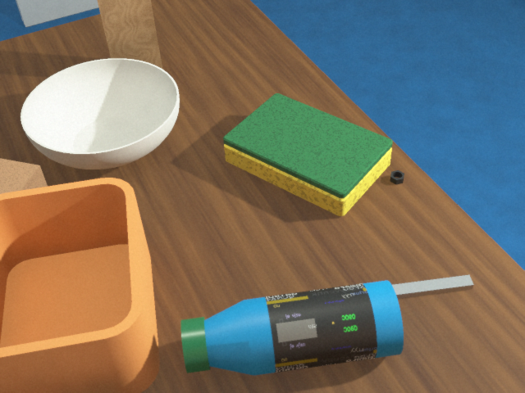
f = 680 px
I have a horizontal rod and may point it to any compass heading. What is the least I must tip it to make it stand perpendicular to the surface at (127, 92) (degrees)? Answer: 47
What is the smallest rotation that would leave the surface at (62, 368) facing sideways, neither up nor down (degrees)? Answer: 0
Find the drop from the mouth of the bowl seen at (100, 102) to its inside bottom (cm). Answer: 4
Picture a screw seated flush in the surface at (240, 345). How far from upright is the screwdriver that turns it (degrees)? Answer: 49
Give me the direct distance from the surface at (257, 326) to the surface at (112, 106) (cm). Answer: 28
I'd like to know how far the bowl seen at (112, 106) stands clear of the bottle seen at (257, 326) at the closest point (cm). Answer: 15
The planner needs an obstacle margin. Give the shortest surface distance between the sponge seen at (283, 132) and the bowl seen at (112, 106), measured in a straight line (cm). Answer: 4
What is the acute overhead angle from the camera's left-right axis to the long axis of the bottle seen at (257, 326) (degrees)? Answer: 8
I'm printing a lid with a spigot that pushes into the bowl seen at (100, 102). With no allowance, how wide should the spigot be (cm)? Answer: 12
